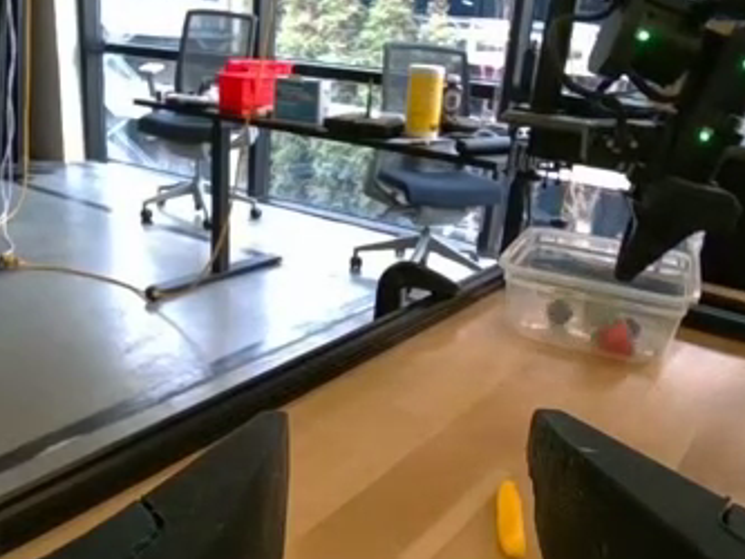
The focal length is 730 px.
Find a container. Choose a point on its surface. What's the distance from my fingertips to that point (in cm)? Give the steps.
Where the fingertips would meet: at (414, 449), depth ≈ 11.0 cm
Container: at (571, 307), depth ≈ 62.0 cm
Ahead = object depth − fingertip depth = 62.0 − 11.0 = 51.0 cm
Right of the fingertips ≈ 18.2 cm
Down from the fingertips ≈ -3.3 cm
Total distance = √(ahead² + right² + down²) = √(51.0² + 18.2² + (-3.3)²) = 54.3 cm
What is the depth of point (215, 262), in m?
3.314
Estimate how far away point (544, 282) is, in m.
0.614
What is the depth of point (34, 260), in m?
3.249
